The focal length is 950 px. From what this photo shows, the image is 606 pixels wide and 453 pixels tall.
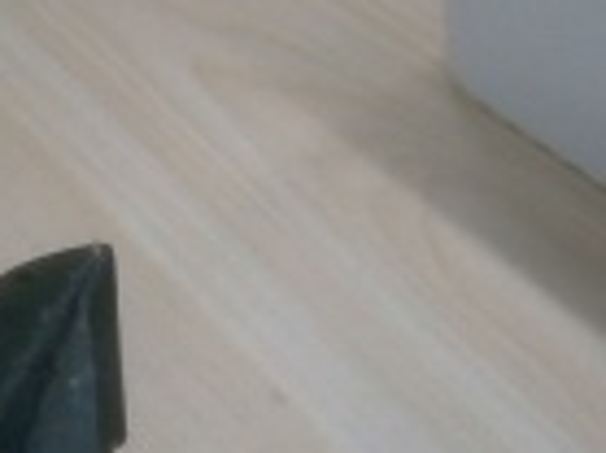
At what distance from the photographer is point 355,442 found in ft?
0.67

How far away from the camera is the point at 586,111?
22.6 cm

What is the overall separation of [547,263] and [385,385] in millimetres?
52

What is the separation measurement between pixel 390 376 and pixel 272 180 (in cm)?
6.9

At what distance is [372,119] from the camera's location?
26.8 cm

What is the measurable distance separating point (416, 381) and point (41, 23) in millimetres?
180

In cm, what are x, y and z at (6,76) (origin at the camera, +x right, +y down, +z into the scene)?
(-9.1, -4.7, 29.8)

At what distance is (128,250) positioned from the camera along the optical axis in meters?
0.25

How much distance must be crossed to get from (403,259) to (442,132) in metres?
0.04

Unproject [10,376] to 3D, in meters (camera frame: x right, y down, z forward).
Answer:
(-0.022, 0.012, 0.073)

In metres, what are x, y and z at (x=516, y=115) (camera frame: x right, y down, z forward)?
(0.057, -0.030, 0.251)

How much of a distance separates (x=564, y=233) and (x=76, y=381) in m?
0.17

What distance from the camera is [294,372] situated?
0.22m

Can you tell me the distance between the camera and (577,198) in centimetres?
24.2

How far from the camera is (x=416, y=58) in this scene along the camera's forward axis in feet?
0.93

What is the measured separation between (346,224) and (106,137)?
78mm

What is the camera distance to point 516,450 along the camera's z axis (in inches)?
7.86

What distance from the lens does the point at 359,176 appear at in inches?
10.04
